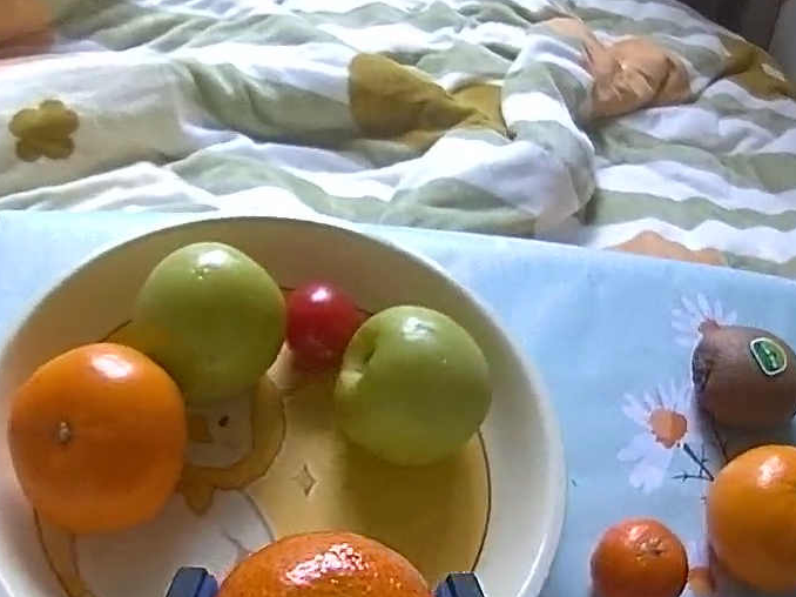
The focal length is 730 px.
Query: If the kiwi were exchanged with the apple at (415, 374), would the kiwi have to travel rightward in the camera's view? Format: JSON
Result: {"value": "no"}
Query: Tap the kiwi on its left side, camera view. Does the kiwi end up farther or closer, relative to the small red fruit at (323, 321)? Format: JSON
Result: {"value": "farther"}
